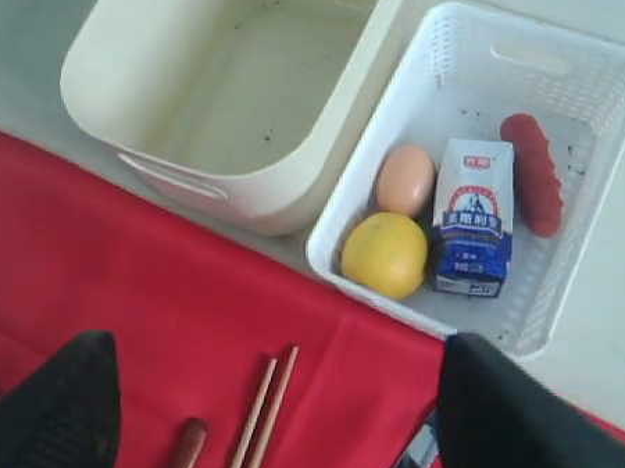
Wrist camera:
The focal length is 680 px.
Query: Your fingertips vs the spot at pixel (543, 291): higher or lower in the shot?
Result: lower
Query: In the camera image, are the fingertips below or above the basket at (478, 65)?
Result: below
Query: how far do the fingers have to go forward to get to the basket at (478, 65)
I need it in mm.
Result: 410
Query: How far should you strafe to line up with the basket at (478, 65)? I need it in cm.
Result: right by 15.4
